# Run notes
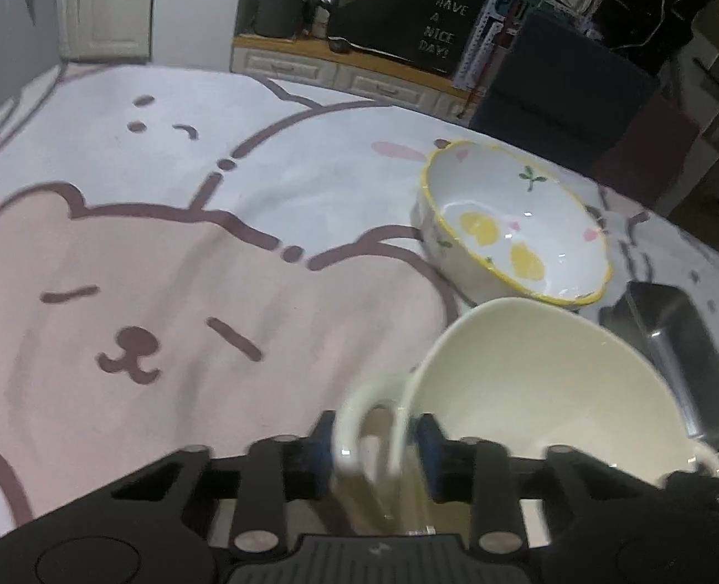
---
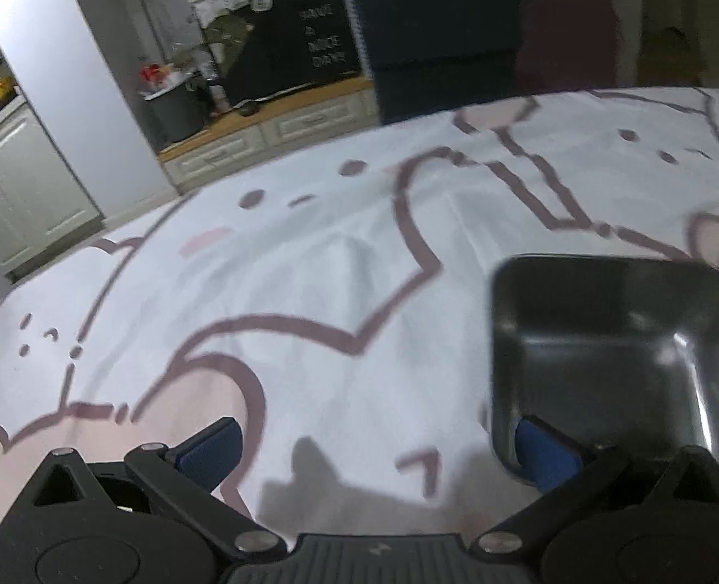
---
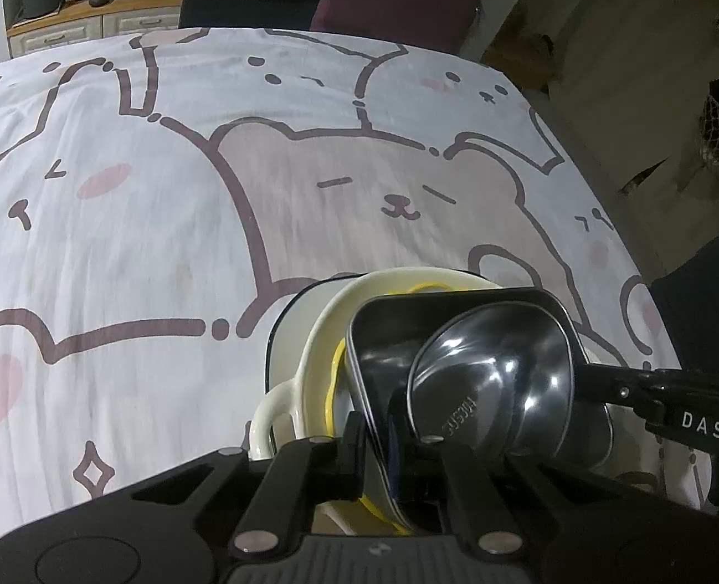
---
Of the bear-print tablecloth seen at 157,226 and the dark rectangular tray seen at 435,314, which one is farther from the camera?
I'd go with the bear-print tablecloth.
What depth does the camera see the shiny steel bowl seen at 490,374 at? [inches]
Looks like 7.1 in.
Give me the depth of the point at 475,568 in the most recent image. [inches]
Depth: 1.9 in.
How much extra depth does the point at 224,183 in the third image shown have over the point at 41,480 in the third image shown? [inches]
5.8 in farther.
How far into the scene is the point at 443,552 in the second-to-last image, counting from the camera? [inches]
Around 2.1 in.
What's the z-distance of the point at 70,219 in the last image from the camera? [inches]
Roughly 10.3 in from the viewpoint.
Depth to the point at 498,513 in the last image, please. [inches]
Looks like 2.5 in.
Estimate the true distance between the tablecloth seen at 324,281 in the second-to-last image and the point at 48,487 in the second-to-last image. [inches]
About 8.3 in.
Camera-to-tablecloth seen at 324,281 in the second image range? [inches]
The depth is 10.4 in.
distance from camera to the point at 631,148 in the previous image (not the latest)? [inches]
Close to 11.7 in.
